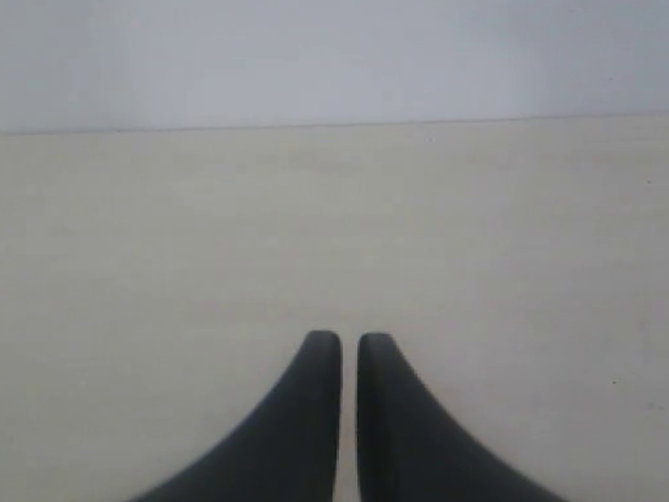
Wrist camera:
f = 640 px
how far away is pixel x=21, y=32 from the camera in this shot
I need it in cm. around 54.2 cm
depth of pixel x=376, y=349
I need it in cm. around 11.4 cm
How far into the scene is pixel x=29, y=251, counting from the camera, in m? around 0.445 m
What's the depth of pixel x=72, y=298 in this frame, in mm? around 398 mm
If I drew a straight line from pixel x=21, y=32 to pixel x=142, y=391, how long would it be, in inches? around 14.4 in
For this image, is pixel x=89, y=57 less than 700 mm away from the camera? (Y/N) Y
